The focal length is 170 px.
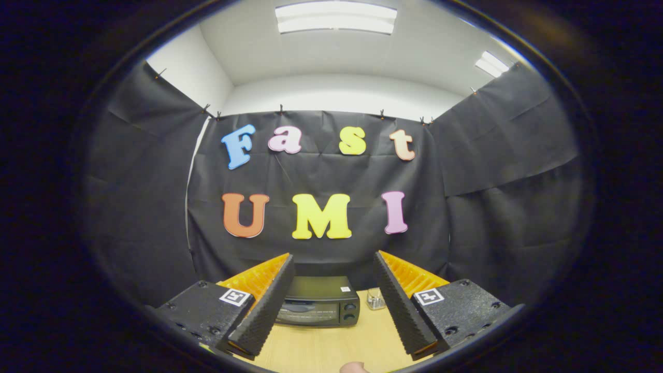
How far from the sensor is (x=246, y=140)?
109.8 cm

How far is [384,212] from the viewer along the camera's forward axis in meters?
1.026

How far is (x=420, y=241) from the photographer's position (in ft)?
3.217

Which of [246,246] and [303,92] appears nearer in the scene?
[246,246]

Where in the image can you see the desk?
(331, 347)

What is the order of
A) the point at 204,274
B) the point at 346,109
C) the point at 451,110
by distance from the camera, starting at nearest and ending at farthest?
the point at 204,274 < the point at 451,110 < the point at 346,109

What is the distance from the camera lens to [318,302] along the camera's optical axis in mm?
408

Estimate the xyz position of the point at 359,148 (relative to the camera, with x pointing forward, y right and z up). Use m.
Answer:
(1.194, 0.173, 0.377)

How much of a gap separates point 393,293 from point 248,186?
1101mm

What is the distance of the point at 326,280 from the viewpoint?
2.029ft

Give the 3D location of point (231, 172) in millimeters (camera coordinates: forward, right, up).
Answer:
(1006, -719, 163)

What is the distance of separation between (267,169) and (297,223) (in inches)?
17.87

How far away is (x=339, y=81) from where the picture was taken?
1639 mm

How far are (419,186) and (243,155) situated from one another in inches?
50.53

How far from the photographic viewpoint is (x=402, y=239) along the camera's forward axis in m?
0.983

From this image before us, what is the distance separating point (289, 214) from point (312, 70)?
2186 millimetres

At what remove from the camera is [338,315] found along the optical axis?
0.398 m

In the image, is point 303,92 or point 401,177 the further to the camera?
point 303,92
